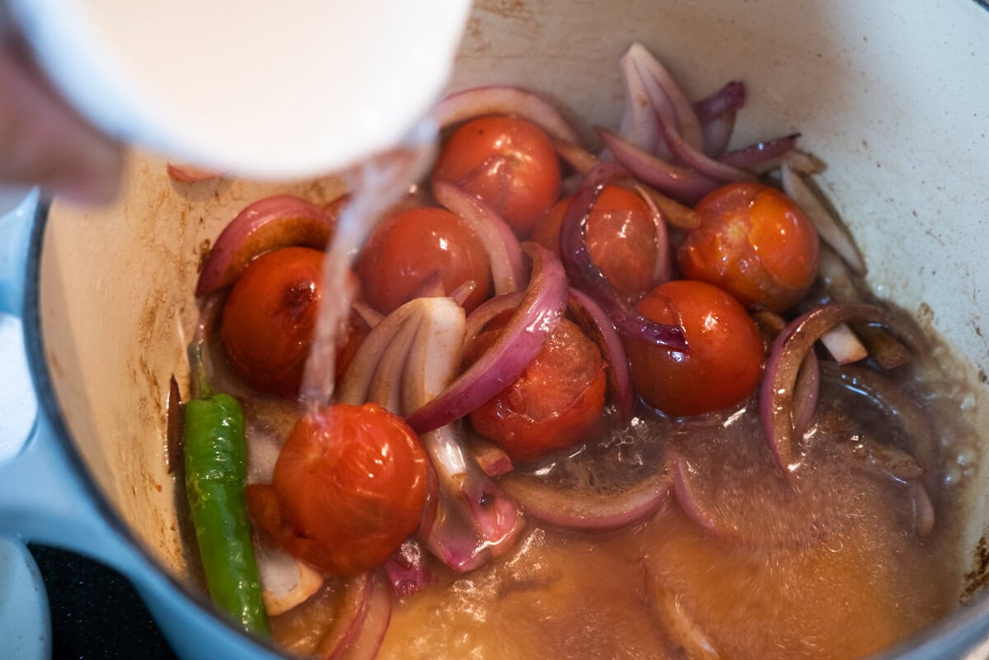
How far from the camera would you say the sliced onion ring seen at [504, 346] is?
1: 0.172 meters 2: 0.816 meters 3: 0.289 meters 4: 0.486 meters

3

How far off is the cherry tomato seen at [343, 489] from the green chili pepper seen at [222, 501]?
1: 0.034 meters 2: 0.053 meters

1

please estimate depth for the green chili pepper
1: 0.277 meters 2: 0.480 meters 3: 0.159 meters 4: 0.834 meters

1

